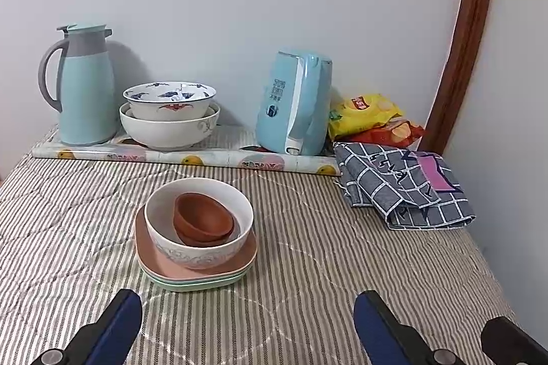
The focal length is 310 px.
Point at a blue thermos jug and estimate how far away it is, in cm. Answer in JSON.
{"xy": [86, 82], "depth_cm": 48.7}
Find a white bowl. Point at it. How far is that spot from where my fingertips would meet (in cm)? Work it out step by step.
Where the fingertips would meet: at (247, 291), depth ≈ 13.1 cm
White bowl: at (158, 213), depth ≈ 34.4 cm
Ahead = object depth - fingertip depth = 34.4 - 13.1 = 21.3 cm
Right of the fingertips ≈ -10.1 cm
Down from the fingertips ≈ -3.1 cm
Total distance = √(ahead² + right² + down²) = √(21.3² + (-10.1)² + (-3.1)²) = 23.8 cm
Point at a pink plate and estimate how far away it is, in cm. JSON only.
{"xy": [147, 252], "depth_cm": 34.0}
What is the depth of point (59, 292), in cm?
31.3
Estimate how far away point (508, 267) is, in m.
0.491
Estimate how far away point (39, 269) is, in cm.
32.9
